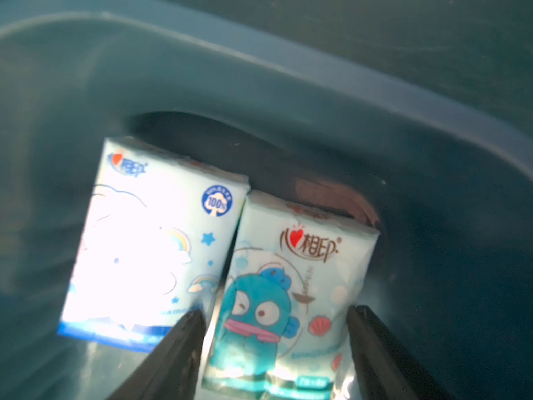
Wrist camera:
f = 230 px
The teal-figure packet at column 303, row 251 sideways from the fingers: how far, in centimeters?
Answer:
right by 1.2
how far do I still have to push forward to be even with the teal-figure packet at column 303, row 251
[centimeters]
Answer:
0.5
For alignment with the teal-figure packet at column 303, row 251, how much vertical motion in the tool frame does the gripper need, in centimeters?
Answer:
up by 3.3
